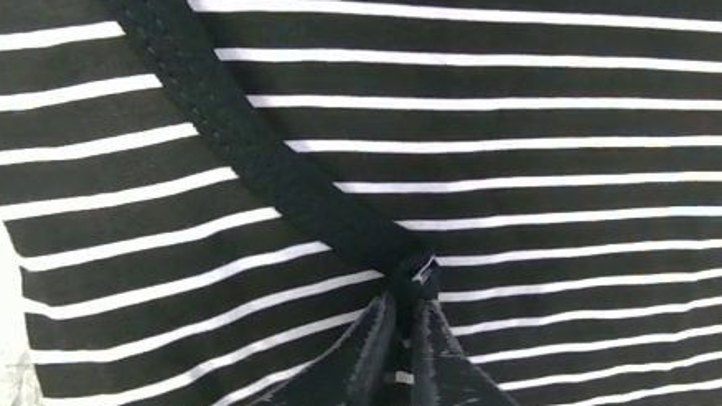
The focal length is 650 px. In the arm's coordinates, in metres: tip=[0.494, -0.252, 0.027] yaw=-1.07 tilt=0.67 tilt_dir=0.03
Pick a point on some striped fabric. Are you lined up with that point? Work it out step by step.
Striped fabric: at (643, 71)
Going straight down, the gripper lands at: (405, 313)
Gap right in the image ≈ 0.058 m
Gap up in the image ≈ 0.054 m
Image right, in the arm's axes = (cos(yaw), sin(yaw)) = (cos(-1.07), sin(-1.07)) = (0.480, -0.877)
Image up, in the arm's axes = (-sin(yaw), cos(yaw)) = (0.877, 0.480)
Move = gap right * image right + gap up * image up = 0.058 * (0.480, -0.877) + 0.054 * (0.877, 0.480) = (0.075, -0.025) m
Goal = tip + move = (0.494, -0.252) + (0.075, -0.025) = (0.569, -0.277) m
Length of the move = sqrt(0.075^2 + (-0.025)^2) = 0.079 m
Lined up (within 0.02 m)? 0.079 >= 0.02, so no
